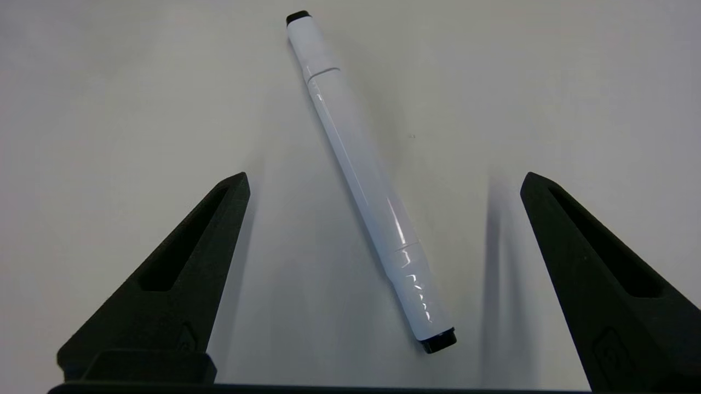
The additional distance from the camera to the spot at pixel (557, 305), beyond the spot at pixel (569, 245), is 0.051 metres.
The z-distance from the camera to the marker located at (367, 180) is 0.143 metres.
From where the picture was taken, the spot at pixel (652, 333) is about 0.069 metres away.
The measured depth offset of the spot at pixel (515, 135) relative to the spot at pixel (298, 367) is 0.035 metres.
